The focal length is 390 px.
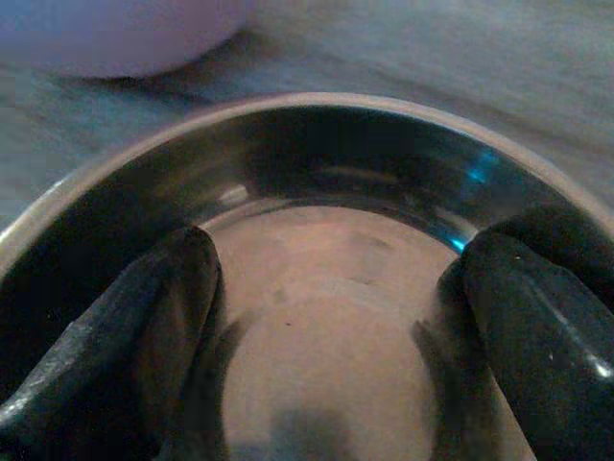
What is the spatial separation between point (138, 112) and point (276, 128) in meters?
0.064

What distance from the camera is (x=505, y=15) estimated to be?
0.589ft

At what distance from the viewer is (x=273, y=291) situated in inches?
4.03

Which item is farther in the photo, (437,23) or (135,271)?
(437,23)

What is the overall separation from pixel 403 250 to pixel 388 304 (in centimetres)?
1.7

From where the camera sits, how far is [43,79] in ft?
0.480

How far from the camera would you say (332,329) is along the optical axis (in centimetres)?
9.7

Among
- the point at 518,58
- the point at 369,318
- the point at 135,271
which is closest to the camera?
the point at 135,271

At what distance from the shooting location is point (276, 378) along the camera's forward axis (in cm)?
9.2

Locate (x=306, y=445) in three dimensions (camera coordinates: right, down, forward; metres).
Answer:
(0.000, 0.048, 0.086)

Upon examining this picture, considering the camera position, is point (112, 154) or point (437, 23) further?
point (437, 23)

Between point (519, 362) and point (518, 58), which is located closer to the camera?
point (519, 362)

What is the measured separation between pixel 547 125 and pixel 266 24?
0.392 ft

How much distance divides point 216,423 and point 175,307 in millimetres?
34

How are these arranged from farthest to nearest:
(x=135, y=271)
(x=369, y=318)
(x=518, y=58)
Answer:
(x=518, y=58)
(x=369, y=318)
(x=135, y=271)

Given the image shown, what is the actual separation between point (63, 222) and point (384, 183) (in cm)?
7.9

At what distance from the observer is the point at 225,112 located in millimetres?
97

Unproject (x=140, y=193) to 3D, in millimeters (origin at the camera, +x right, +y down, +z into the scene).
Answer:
(-40, -8, 93)

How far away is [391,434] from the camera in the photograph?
87mm

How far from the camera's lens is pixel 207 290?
3.64 inches

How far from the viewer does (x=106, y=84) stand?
0.144 metres

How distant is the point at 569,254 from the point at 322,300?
0.058 meters

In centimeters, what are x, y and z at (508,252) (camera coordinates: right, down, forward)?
(4.2, 0.5, 8.1)
